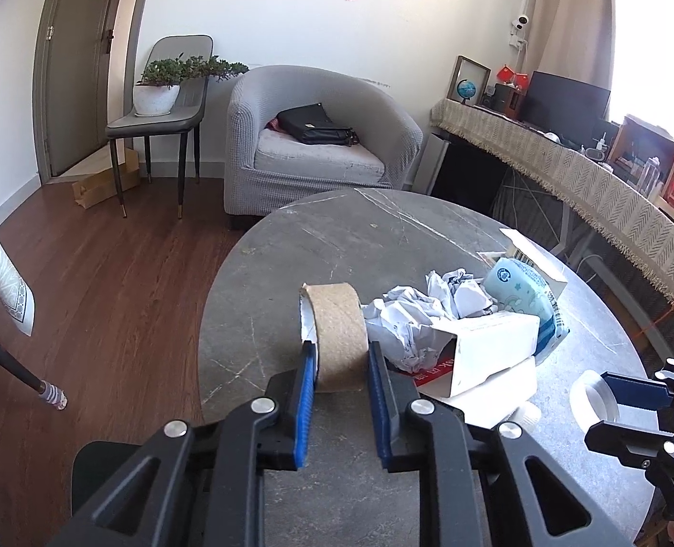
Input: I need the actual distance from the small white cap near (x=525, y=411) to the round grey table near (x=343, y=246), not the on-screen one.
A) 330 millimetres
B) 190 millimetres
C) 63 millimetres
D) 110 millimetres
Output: B
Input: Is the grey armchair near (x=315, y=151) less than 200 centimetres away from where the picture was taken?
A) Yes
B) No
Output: A
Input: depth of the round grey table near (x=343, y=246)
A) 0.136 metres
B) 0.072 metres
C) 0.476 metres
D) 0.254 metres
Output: D
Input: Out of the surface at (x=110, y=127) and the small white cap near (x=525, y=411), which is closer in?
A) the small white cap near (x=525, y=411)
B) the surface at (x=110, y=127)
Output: A
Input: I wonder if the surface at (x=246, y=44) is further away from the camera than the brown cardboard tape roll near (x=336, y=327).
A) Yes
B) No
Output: A
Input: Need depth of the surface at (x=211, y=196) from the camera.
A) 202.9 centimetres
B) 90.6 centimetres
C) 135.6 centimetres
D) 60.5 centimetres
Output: C
